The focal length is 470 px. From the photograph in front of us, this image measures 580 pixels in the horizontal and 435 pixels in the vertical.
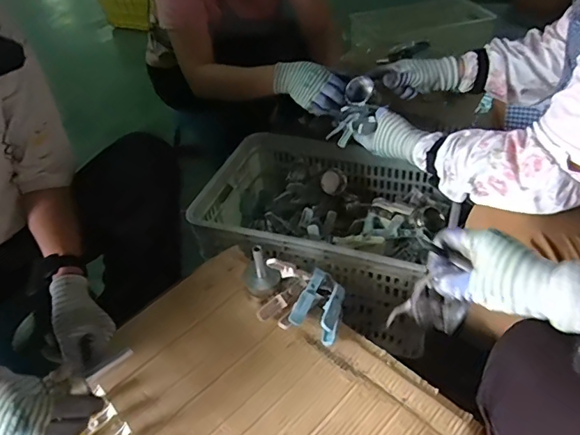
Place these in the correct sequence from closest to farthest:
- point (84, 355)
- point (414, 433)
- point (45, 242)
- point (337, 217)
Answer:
point (414, 433), point (84, 355), point (45, 242), point (337, 217)

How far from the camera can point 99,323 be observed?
0.710 m

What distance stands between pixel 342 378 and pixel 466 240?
29.3cm

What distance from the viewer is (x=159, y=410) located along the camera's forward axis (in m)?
0.645

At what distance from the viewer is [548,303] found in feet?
1.337

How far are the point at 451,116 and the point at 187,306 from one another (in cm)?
83.9

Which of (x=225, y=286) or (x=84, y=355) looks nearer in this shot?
(x=84, y=355)

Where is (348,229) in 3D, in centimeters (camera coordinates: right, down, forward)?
(13.6, 2.7, 109.6)

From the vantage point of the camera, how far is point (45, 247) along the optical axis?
0.783 m

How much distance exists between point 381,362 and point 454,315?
0.181 metres

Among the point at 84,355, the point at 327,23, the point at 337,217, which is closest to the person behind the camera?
the point at 84,355

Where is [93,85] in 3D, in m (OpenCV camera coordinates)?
(-0.934, -0.626, 2.228)

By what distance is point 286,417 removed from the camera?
62.5 cm

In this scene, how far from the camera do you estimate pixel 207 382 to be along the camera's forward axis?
0.679 meters

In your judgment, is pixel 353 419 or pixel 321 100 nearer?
pixel 353 419

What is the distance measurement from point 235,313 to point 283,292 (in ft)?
0.277

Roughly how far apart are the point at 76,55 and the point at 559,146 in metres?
2.183

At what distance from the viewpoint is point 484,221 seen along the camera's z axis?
0.695 m

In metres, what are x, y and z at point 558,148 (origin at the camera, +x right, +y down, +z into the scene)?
(0.335, -0.086, 0.586)

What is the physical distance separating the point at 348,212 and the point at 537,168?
0.532 m

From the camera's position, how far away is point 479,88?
0.941 metres

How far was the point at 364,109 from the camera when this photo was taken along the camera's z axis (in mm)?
905

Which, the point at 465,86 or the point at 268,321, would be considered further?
the point at 465,86
